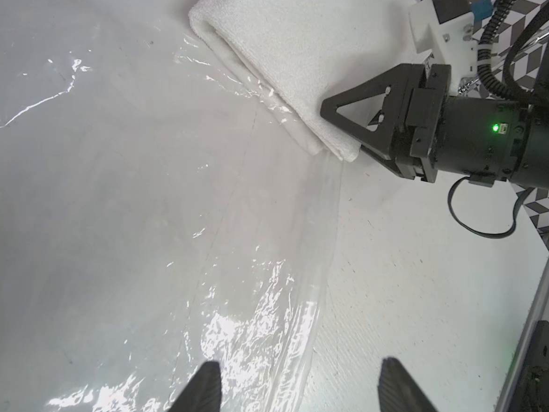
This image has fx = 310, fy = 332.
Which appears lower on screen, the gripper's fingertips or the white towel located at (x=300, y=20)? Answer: The gripper's fingertips.
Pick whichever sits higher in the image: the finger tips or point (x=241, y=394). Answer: The finger tips.
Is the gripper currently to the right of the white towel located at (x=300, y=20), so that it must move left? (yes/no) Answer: No.
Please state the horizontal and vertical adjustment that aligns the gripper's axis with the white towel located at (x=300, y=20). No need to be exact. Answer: Right by 0.03 meters, up by 0.08 meters.
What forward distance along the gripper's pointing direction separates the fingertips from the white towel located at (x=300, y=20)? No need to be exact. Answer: 0.27 meters.
